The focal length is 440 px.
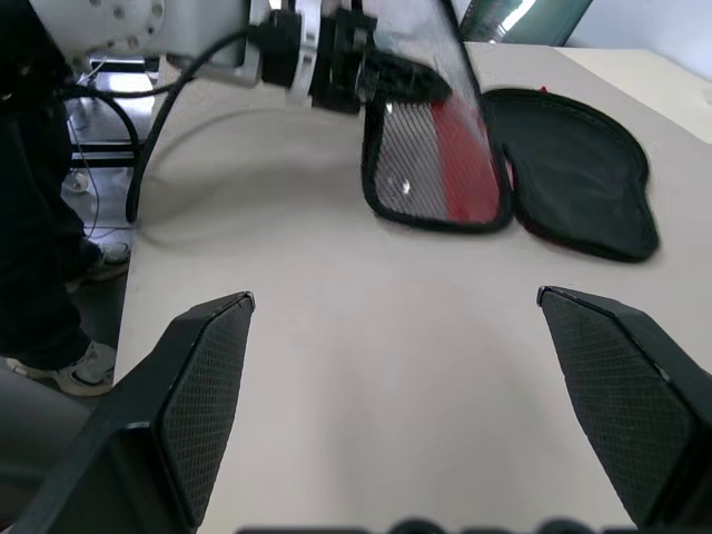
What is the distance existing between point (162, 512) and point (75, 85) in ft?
0.907

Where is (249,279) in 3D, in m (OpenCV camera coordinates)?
(-0.057, 0.008, 0.251)

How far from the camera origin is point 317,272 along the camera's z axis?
0.262m

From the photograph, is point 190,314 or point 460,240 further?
point 460,240

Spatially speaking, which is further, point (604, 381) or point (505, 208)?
point (505, 208)

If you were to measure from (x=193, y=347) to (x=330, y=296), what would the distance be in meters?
0.181

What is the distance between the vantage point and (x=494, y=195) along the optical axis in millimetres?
321

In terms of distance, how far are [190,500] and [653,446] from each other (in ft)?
0.233

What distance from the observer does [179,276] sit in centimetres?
24.7

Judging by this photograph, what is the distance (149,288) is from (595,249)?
291mm

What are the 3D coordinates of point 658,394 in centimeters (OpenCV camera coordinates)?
(4.6, 1.9, 6.5)

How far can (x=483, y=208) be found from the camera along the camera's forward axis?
12.37 inches

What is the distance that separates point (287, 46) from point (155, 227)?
13.4cm

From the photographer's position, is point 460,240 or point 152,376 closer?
point 152,376

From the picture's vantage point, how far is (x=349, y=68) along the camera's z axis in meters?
0.258

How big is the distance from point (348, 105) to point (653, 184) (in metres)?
0.300

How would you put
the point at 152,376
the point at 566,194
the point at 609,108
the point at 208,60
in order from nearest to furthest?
the point at 152,376 → the point at 208,60 → the point at 566,194 → the point at 609,108

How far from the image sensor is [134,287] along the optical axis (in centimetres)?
23.8

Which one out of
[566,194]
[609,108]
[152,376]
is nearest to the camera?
[152,376]

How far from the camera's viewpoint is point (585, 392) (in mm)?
86

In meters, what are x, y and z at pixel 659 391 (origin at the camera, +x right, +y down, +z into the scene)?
(0.046, 0.019, 0.065)

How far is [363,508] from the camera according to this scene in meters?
0.175

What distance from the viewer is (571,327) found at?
3.62 inches
